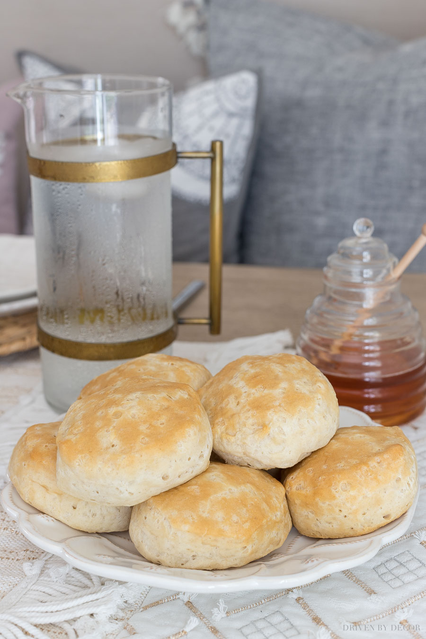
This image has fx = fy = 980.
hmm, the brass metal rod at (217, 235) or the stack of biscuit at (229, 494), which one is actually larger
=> I think the stack of biscuit.
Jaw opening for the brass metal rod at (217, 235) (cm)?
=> About 0.9 cm, judging by the image.
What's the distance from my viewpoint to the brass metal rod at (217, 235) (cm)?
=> I'd estimate 72.5 cm.
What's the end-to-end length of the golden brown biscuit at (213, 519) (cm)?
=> I'd say 8.2 cm.
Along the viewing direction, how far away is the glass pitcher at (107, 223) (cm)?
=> About 65.5 cm.
